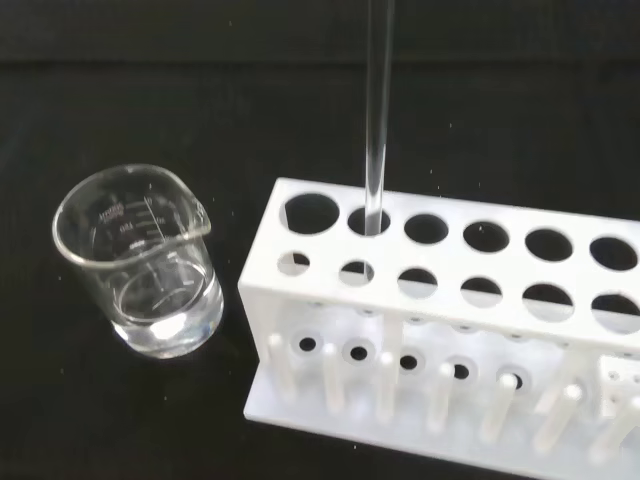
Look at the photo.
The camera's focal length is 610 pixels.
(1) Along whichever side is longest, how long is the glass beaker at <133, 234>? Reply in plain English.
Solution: Best guess, 11.3 cm.
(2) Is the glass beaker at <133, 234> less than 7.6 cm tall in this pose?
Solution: No.
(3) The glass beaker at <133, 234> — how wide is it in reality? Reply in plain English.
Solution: 7.3 cm or so.
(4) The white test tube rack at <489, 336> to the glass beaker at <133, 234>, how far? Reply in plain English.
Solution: Estimated: 21.4 cm.
